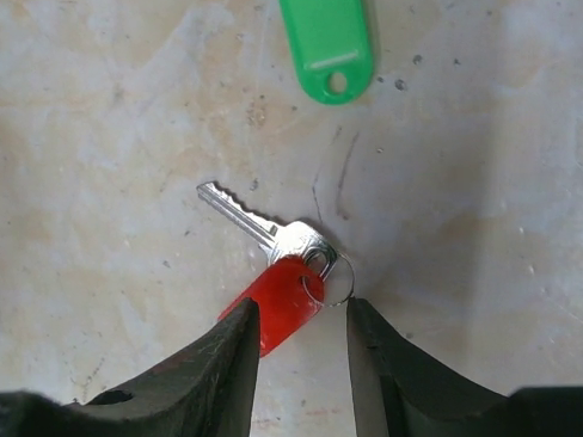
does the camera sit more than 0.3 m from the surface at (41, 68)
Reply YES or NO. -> NO
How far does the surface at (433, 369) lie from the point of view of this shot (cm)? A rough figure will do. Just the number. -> 8
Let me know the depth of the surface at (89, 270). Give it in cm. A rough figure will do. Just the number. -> 19
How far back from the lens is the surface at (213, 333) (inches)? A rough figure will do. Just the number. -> 4
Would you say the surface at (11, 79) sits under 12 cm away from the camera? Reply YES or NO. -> NO
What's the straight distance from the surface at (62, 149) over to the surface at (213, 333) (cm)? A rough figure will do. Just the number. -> 11
